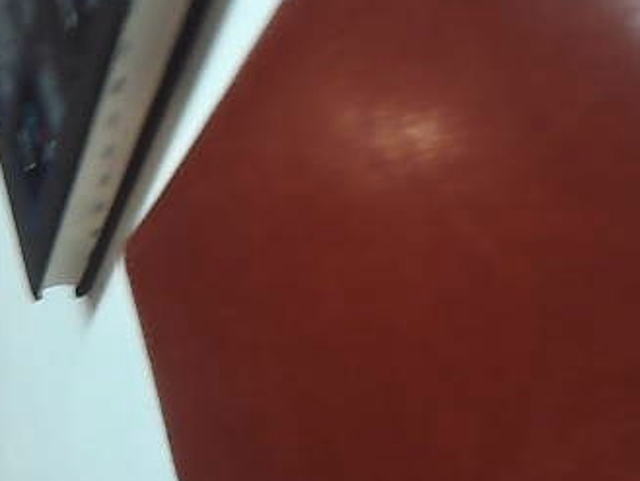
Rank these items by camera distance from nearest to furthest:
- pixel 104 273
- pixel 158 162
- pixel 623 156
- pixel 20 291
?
pixel 623 156 → pixel 158 162 → pixel 104 273 → pixel 20 291

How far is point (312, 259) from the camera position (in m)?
0.181

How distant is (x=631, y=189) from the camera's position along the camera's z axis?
0.355 ft

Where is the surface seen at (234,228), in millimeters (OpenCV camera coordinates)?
(-20, -3, 212)

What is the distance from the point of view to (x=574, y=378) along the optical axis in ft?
0.390

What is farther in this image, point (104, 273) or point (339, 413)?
point (104, 273)

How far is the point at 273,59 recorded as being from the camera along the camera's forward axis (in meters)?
0.188

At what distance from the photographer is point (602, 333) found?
0.114m

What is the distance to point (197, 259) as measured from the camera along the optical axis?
0.235m

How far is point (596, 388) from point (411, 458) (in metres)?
0.049

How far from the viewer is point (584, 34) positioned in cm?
11.3

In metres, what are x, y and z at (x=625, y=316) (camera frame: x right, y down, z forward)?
(0.039, 0.010, 0.110)

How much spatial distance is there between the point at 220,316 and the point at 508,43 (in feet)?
0.397

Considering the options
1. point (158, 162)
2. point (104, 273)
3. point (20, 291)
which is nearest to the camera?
point (158, 162)

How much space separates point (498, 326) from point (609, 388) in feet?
0.074

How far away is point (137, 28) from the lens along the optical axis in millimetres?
272

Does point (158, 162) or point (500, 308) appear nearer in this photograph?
point (500, 308)

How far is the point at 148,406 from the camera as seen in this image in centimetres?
35.0

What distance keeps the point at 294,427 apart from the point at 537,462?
0.254ft

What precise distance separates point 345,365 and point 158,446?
0.193 meters

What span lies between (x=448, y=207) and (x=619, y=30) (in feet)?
0.137

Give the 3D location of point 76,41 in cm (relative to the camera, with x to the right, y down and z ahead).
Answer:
(-7.9, -6.5, 30.0)

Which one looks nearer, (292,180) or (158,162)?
(292,180)
